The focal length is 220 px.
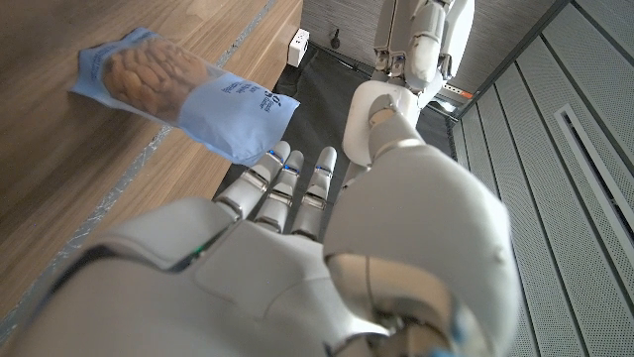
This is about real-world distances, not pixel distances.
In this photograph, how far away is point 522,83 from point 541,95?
0.246 meters

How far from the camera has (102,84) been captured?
19.3cm

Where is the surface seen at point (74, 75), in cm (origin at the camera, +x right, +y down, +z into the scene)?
(-21.0, -8.7, 18.8)

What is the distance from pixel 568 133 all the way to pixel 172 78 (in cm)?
196.3

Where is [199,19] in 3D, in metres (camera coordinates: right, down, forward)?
(-0.176, -0.223, 0.318)

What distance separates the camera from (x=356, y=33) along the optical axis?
6.330ft

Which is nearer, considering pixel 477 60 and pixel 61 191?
pixel 61 191

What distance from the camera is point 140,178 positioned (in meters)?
0.296

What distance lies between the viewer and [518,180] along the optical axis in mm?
1520

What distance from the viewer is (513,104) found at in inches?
69.35

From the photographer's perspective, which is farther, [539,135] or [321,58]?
[539,135]

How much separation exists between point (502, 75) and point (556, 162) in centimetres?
102.8

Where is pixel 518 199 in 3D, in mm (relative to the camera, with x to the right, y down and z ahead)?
(1327, 85, 1478)

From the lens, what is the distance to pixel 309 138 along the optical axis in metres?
0.774

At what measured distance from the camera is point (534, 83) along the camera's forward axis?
1.637m

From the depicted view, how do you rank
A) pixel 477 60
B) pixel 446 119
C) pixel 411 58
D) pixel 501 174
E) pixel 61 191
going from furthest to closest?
pixel 477 60 > pixel 501 174 > pixel 446 119 > pixel 61 191 > pixel 411 58

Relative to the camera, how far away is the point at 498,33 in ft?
5.917

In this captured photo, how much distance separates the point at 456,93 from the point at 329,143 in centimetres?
209.7

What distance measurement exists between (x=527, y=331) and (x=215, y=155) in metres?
1.718

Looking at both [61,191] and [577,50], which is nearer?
[61,191]

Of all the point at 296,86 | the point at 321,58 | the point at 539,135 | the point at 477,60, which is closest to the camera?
the point at 296,86

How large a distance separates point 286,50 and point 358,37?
1421mm

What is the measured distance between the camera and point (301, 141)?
2.481 feet
